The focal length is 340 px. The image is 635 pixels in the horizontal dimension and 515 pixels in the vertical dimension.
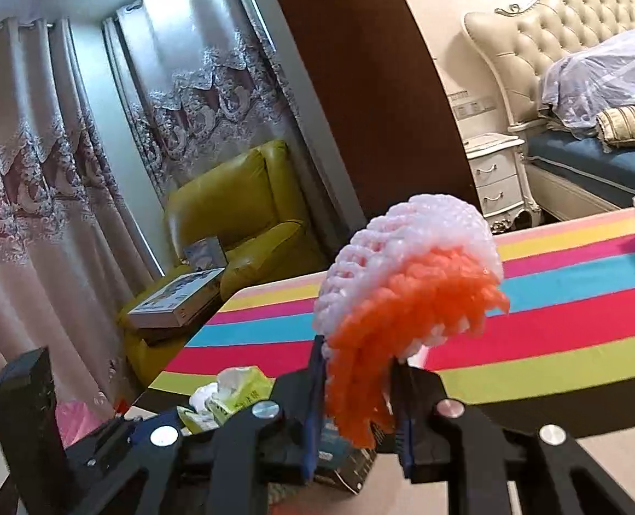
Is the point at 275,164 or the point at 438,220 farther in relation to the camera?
the point at 275,164

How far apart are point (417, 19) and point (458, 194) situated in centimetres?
136.5

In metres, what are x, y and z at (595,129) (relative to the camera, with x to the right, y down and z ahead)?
(1.101, -0.536, 0.947)

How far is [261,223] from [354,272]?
5.009 feet

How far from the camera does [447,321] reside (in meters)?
0.085

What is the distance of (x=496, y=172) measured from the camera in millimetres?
1371

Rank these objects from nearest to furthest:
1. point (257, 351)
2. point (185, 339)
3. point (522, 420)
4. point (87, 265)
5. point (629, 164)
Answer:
point (522, 420) → point (257, 351) → point (629, 164) → point (185, 339) → point (87, 265)

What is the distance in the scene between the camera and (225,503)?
49mm

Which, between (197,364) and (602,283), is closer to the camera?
(602,283)

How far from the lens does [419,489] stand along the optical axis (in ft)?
0.571

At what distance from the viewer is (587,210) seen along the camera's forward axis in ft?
3.314

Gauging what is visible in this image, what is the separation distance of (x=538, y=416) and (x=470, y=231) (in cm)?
17.3

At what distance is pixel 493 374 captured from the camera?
0.228 m

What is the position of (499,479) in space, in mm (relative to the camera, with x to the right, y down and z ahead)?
(34, 43, 48)

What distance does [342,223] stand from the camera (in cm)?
179.7

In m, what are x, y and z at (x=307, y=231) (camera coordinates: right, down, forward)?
(-0.049, -0.125, 1.647)

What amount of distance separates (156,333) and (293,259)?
24.90 inches

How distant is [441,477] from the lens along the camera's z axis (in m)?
0.061

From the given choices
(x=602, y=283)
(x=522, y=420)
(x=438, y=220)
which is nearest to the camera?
(x=438, y=220)

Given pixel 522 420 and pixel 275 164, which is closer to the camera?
pixel 522 420

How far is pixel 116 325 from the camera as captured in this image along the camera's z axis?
1.479 metres

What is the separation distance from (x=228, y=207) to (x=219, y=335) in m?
1.175

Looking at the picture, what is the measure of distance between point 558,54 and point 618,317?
1.842 meters
